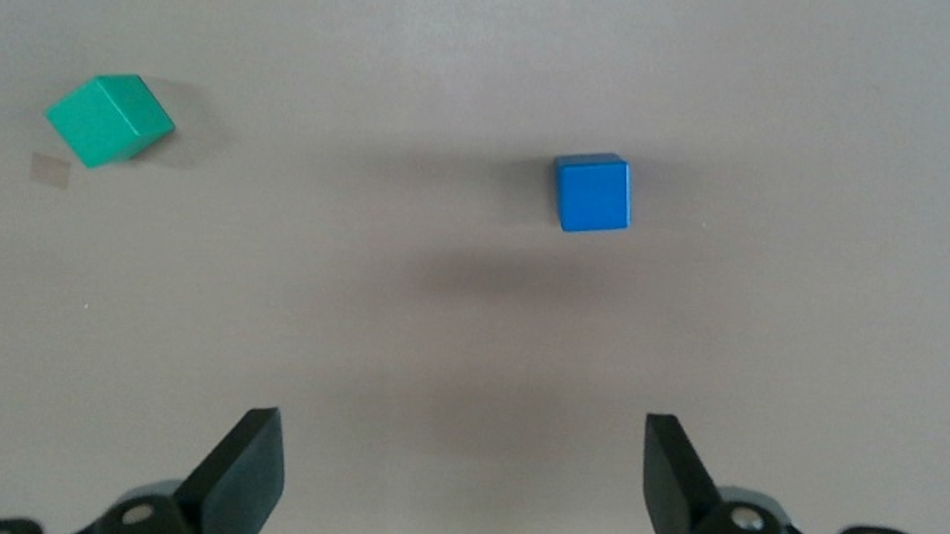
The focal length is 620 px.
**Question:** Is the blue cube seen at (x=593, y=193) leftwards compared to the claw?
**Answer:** no

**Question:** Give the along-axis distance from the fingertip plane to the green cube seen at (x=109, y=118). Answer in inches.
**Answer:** around 11.0 in

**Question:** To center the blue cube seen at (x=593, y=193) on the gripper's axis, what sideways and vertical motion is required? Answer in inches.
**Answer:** 2.9 in right, 1.3 in up

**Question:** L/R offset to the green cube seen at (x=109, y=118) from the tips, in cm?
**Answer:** 26.7 cm left

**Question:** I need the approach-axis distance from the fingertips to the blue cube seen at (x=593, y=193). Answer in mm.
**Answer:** around 290 mm

